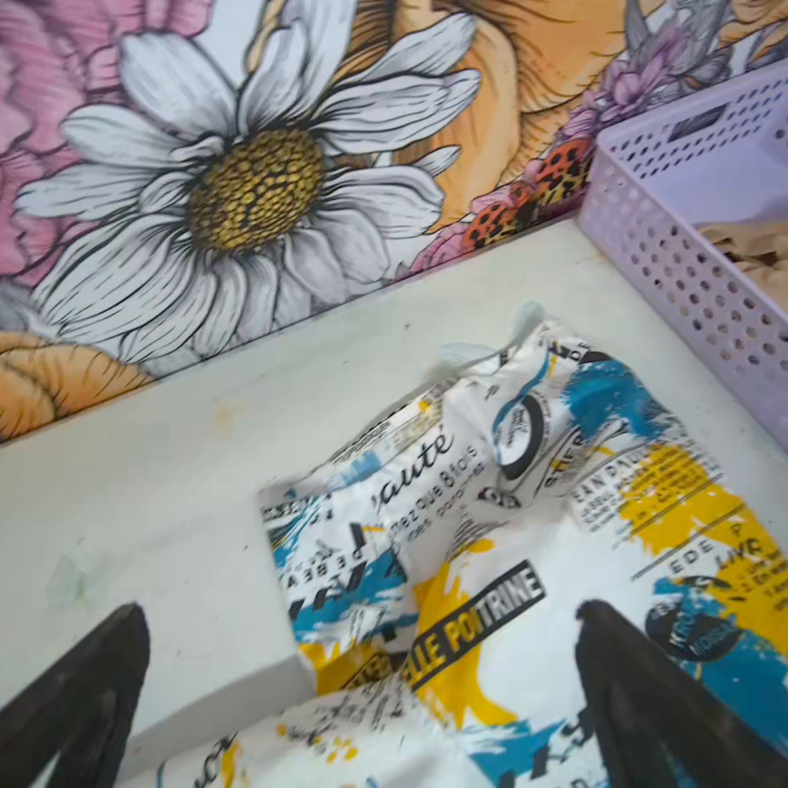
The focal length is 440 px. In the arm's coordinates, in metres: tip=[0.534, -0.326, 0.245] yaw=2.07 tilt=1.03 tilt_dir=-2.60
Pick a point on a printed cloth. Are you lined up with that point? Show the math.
Printed cloth: at (536, 546)
Going straight down, the gripper lands at: (384, 664)
Offset right in the image ≈ 0.088 m
Offset up in the image ≈ 0.050 m
Image right, in the arm's axes = (cos(yaw), sin(yaw)) = (cos(2.07), sin(2.07)) = (-0.479, 0.878)
Image up, in the arm's axes = (-sin(yaw), cos(yaw)) = (-0.878, -0.479)
Move = offset right × image right + offset up × image up = 0.088 × (-0.479, 0.878) + 0.050 × (-0.878, -0.479) = (-0.086, 0.053) m
Goal = tip + move = (0.534, -0.326) + (-0.086, 0.053) = (0.448, -0.273) m
Length of the move = √((-0.086)² + 0.053²) = 0.101 m
Lined up (within 0.02 m)? 0.101 ≥ 0.02, so no
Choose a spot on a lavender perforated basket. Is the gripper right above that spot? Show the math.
Lavender perforated basket: at (706, 286)
Going straight down, the gripper lands at: (384, 664)
Offset right in the image ≈ 0.257 m
Offset up in the image ≈ 0.229 m
Image right, in the arm's axes = (cos(yaw), sin(yaw)) = (cos(2.07), sin(2.07)) = (-0.479, 0.878)
Image up, in the arm's axes = (-sin(yaw), cos(yaw)) = (-0.878, -0.479)
Move = offset right × image right + offset up × image up = 0.257 × (-0.479, 0.878) + 0.229 × (-0.878, -0.479) = (-0.324, 0.116) m
Goal = tip + move = (0.534, -0.326) + (-0.324, 0.116) = (0.210, -0.210) m
Length of the move = √((-0.324)² + 0.116²) = 0.344 m
Lined up (within 0.02 m)? 0.344 ≥ 0.02, so no
